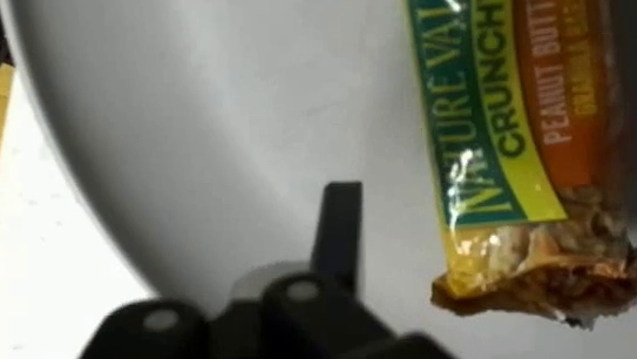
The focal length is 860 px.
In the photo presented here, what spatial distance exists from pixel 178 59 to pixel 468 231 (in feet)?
0.25

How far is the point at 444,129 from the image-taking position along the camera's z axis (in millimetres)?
169

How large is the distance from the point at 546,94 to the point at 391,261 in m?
0.07

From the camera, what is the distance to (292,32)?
192 millimetres

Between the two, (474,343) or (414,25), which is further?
(474,343)

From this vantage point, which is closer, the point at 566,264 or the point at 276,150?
the point at 566,264

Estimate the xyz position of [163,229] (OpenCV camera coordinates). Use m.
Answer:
(-0.036, 0.011, 0.206)

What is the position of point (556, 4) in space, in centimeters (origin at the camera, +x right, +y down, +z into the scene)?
(4.5, -3.3, 15.5)

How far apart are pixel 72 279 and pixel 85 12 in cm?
7.5

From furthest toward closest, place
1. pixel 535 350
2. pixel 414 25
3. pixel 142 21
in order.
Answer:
pixel 535 350, pixel 142 21, pixel 414 25

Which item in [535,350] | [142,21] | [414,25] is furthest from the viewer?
[535,350]

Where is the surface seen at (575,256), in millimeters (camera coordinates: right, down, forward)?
(53, 16, 173)

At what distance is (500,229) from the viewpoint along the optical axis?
0.570 feet

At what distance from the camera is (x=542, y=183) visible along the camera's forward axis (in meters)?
0.17

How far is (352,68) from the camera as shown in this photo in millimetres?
193

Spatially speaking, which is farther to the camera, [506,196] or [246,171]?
[246,171]

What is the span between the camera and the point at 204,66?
0.645 feet

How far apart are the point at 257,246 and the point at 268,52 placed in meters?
0.05

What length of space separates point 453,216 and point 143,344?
8.4cm

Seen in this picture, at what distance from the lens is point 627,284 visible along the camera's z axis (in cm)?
18.1

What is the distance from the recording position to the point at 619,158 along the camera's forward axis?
6.65 inches

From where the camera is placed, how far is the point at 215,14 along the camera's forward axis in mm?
192
